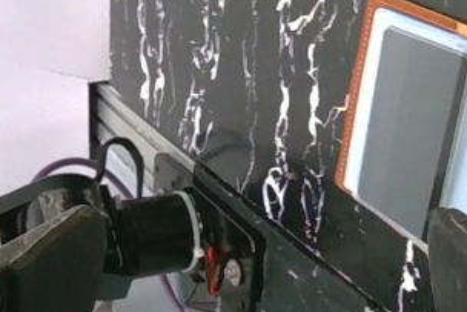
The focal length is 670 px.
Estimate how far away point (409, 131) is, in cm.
29.6
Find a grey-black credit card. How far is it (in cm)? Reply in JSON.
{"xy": [418, 91], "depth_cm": 28.9}
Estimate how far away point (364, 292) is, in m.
0.356
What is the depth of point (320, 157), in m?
0.381
